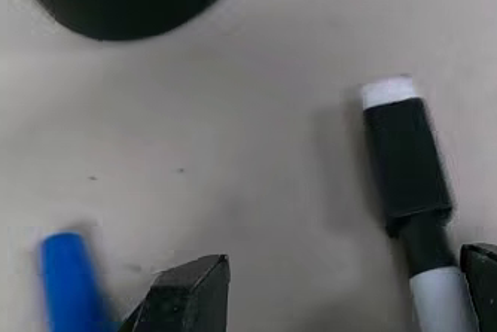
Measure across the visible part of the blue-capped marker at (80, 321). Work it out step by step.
Real size ≈ 1.3 cm
Opposite edges: (47, 324), (110, 320)
Size in pixels = sqrt((110 - 47)^2 + (324 - 320)^2) = 63 px
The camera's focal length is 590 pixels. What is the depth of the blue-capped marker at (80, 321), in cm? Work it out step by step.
Distance = focal length * real size / size in pixels = 590 * 1.3 / 63 = 12.2 cm
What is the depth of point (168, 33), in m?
0.150
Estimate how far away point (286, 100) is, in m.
0.133
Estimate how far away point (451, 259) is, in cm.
11.0
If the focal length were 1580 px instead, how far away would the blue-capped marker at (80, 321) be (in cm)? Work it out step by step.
Distance = focal length * real size / size in pixels = 1580 * 1.3 / 63 = 32.6 cm
